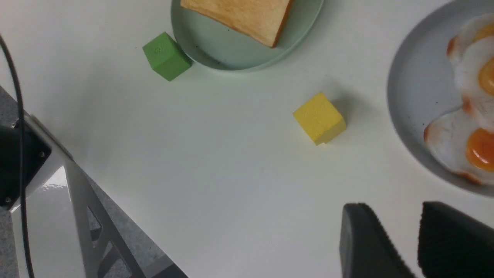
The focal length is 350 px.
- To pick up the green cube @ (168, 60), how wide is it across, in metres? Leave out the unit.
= 0.039
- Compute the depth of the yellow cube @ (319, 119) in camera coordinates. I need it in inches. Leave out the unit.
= 12.6
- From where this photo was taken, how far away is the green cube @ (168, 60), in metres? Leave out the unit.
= 0.395
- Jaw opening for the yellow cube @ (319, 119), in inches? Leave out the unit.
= 1.3
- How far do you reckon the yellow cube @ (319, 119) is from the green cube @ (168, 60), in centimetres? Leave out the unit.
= 18.7
